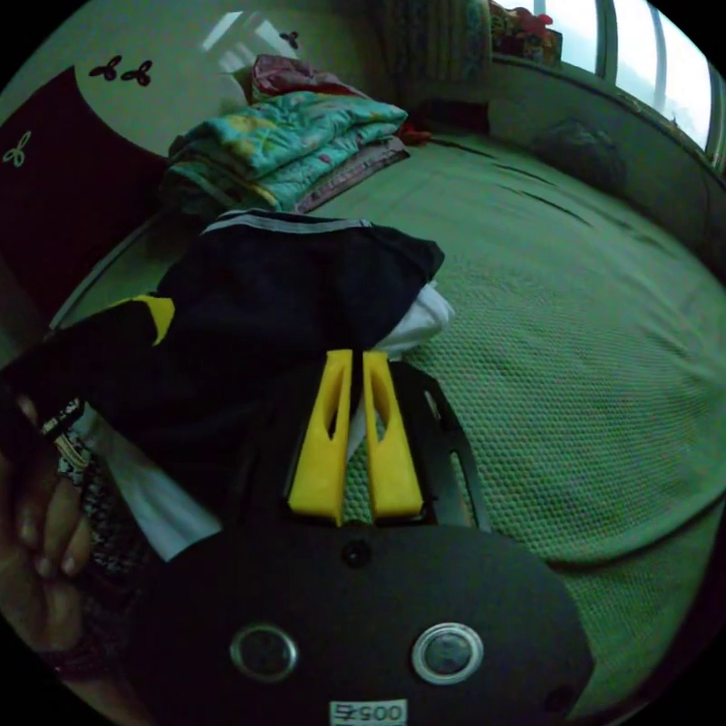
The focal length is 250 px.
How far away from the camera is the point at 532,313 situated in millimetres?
266

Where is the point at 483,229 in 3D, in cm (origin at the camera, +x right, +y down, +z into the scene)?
(20.3, -22.6, 36.7)

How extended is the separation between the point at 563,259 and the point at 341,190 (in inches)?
17.76

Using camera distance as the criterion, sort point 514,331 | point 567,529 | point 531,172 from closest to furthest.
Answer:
1. point 567,529
2. point 514,331
3. point 531,172

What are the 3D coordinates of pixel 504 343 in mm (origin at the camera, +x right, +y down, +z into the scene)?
(150, -21, 245)

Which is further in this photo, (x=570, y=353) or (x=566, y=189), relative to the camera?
(x=566, y=189)

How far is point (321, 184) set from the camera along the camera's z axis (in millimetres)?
427

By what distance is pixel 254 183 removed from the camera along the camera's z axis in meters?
0.332

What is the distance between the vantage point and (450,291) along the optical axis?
289 mm

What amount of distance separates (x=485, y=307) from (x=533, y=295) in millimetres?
85

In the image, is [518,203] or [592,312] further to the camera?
[518,203]

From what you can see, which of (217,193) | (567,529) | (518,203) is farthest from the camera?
(518,203)

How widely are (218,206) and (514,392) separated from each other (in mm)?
514

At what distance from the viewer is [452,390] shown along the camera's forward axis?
0.733ft

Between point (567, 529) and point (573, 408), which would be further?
point (573, 408)

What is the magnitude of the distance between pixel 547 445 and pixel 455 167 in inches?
28.15

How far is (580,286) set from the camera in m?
0.289

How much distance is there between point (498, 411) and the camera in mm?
210

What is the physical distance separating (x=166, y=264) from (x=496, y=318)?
21.49 inches

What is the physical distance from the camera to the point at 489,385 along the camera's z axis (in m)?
0.223

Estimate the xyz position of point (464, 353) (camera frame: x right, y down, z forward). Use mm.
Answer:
(101, -10, 241)

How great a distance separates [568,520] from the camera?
0.151m

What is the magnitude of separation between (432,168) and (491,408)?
65.3 centimetres
